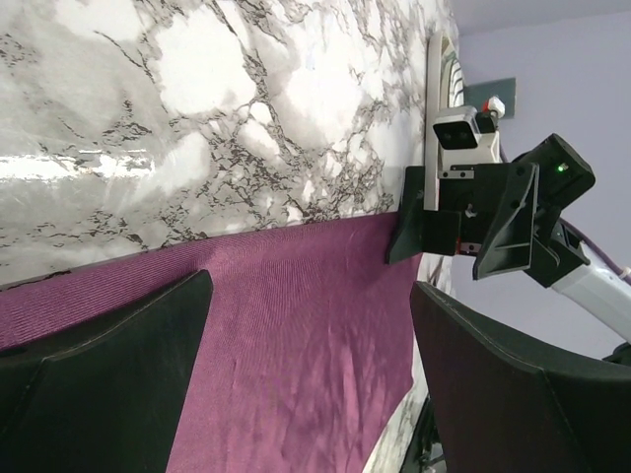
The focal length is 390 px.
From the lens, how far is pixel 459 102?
0.678 metres

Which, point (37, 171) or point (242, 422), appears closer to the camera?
point (37, 171)

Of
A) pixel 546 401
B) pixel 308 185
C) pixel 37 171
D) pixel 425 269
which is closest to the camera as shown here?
pixel 546 401

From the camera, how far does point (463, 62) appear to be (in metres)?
0.902

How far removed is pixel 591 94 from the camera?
80.1 centimetres

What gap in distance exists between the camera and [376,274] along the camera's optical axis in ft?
1.205

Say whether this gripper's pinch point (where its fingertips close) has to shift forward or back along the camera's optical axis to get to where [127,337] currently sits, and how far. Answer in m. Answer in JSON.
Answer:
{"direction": "back", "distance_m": 0.053}

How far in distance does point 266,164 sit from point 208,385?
0.106 metres

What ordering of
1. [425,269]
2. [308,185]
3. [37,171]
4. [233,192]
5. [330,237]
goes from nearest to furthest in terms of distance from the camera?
[37,171] < [233,192] < [308,185] < [330,237] < [425,269]

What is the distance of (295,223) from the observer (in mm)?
222

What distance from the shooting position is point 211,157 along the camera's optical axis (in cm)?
15.6

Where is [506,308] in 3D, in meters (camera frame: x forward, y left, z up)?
(0.929, -0.456, -0.164)

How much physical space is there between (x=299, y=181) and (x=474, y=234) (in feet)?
0.881

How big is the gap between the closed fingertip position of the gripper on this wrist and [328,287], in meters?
0.123

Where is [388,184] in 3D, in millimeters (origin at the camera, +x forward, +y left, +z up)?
(391, -72, 57)

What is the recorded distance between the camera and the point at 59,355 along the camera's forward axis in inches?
3.01

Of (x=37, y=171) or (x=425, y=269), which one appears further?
(x=425, y=269)

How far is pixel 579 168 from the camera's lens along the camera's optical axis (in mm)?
403

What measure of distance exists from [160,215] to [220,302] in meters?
0.049

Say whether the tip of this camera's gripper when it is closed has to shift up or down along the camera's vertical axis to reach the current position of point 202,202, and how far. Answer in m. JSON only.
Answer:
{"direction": "up", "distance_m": 0.034}

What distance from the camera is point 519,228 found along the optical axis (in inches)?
14.43

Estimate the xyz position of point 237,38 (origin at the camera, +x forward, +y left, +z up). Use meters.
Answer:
(0.165, 0.035, 0.087)

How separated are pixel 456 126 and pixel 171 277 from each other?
0.343m

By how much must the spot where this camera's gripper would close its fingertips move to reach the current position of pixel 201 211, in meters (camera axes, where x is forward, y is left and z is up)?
(0.003, 0.040, 0.031)

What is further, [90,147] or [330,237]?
[330,237]

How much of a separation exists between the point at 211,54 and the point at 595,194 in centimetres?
92.6
